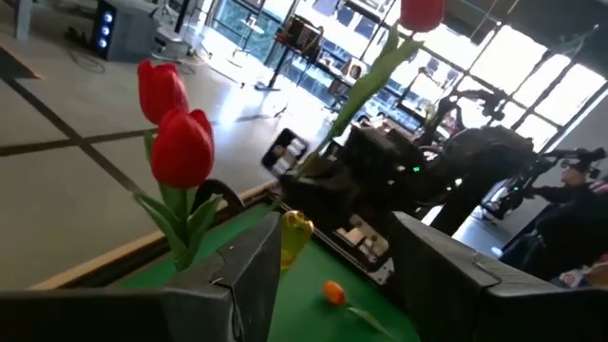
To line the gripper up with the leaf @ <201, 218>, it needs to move 3.4 inches left.
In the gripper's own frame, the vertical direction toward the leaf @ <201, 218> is down.
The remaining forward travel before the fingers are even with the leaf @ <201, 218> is 4.0 inches.
